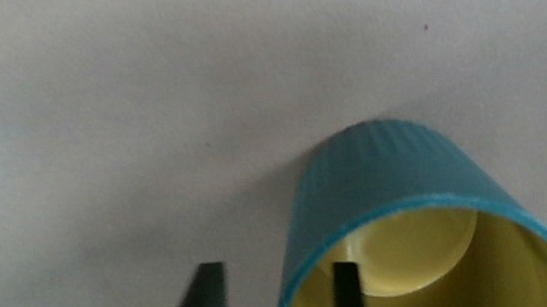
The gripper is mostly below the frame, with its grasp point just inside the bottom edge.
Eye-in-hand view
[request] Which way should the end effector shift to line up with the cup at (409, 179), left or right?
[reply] Right
